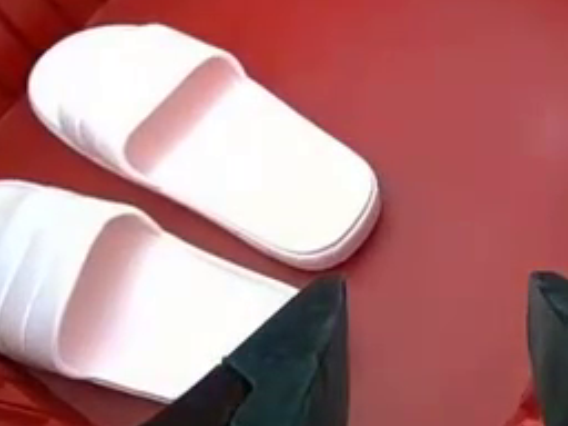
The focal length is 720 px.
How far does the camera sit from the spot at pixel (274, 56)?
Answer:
about 493 millimetres
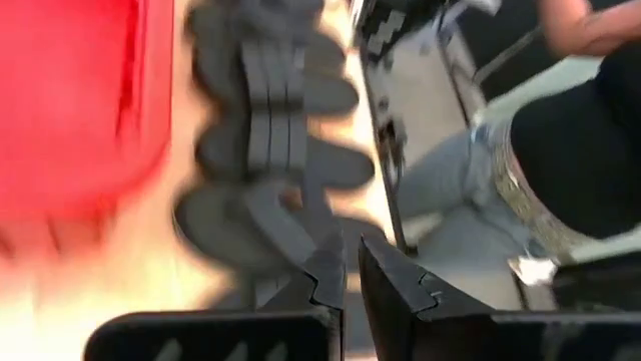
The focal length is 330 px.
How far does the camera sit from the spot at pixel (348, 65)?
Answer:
about 611 millimetres
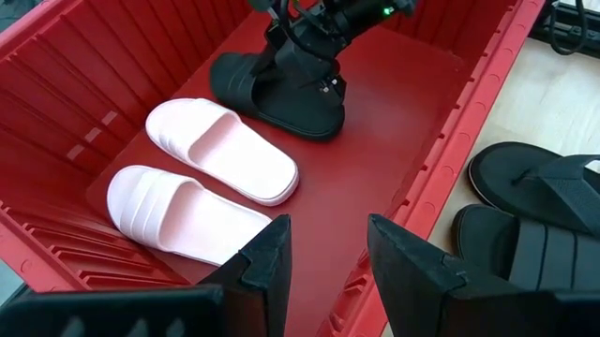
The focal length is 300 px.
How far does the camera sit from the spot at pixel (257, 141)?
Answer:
about 430 millimetres
